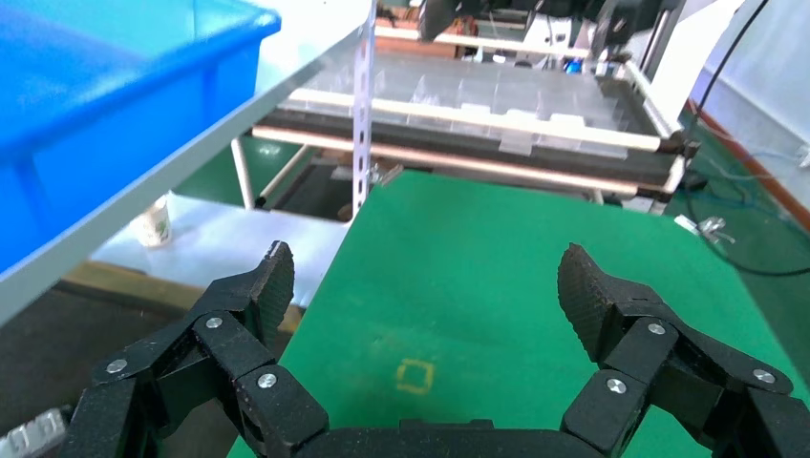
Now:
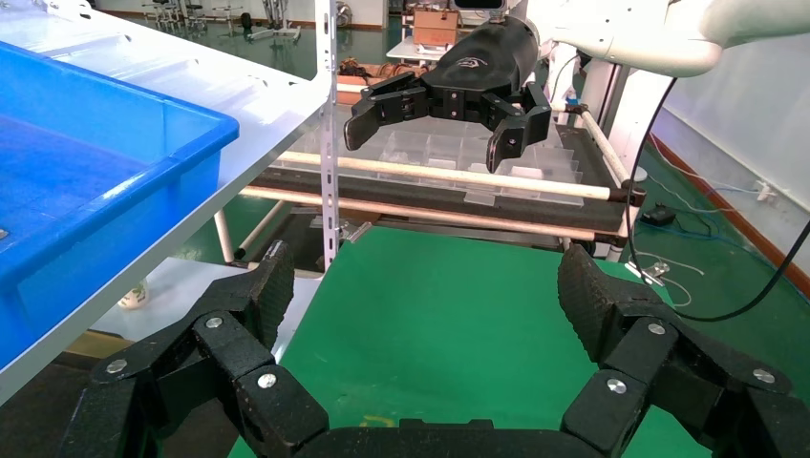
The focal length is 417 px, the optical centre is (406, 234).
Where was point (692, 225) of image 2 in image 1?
[724, 192]
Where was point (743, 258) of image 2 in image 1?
[777, 227]
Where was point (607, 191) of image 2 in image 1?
[656, 141]
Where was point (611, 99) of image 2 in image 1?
[654, 52]
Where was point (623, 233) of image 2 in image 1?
[669, 187]
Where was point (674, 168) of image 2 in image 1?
[710, 132]
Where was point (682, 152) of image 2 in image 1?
[719, 115]
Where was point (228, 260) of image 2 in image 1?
[249, 207]
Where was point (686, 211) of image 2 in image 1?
[719, 177]
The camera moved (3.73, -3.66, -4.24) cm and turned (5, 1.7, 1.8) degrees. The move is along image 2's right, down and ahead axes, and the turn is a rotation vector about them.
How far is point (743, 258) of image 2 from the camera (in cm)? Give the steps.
In image 1: (777, 227)
Lens distortion: small
Without the rotation = (777, 227) rotated by (-5, -1.7, -1.8) degrees = (756, 252)
Parallax in x = 756 - 743 = 13 px
Pixels from centre = 756 - 406 = 350 px
Depth = (focal length × move right - pixels from centre × move ahead) / parallax = (417 × 3.73 - 350 × (-4.24)) / 13 = (1555.41 - (-1484)) / 13 = 3039.41 / 13 = 233.8 cm
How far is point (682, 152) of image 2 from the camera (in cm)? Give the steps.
In image 1: (719, 115)
Lens distortion: small
Without the rotation = (719, 115) rotated by (-5, -1.7, -1.8) degrees = (691, 146)
Parallax in x = 691 - 682 = 9 px, too small to triangulate
Estimated depth ≈ 310.3 cm
